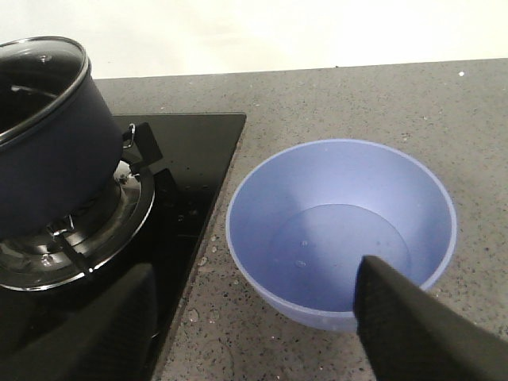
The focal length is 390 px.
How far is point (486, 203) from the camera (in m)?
0.33
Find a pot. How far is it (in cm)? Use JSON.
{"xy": [48, 152], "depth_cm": 27.3}
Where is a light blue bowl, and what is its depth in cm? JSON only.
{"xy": [341, 230], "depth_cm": 32.1}
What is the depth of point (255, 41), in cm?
53.1
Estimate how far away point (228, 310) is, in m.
0.30
